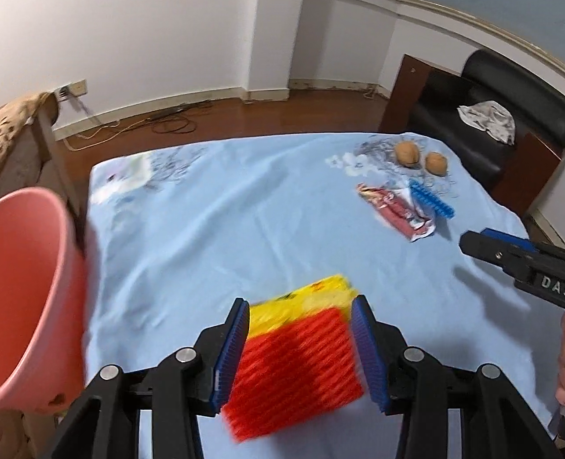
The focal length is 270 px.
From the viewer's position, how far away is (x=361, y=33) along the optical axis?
1.66 meters

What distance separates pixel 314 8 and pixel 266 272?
1958mm

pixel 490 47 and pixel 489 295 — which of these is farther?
pixel 490 47

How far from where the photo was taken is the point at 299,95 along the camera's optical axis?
5.864 ft

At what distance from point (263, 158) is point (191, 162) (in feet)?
0.27

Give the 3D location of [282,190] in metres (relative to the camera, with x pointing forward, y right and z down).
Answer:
(0.280, -0.001, -0.040)

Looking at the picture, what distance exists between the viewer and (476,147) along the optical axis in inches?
34.61

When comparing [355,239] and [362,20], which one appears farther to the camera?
[362,20]

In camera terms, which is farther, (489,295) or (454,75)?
(454,75)

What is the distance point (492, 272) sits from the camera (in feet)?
0.77

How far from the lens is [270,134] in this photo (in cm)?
136.5

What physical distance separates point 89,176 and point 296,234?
121.6cm

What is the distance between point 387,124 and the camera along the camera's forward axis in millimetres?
1311

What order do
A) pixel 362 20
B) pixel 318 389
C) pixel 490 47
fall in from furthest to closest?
pixel 362 20, pixel 490 47, pixel 318 389

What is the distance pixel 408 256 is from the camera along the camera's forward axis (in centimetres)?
24.1

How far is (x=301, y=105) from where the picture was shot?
1.66 metres

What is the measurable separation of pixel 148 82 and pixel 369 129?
1.40 metres

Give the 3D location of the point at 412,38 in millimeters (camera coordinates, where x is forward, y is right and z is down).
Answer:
(1592, 1016, -1553)

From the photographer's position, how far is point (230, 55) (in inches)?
54.77

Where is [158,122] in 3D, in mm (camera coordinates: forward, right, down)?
(1327, -702, -600)

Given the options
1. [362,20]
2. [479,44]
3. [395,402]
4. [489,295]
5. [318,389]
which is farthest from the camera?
[362,20]

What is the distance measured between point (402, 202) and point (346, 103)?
184.5 cm

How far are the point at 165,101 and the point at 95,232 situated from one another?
5.014 feet
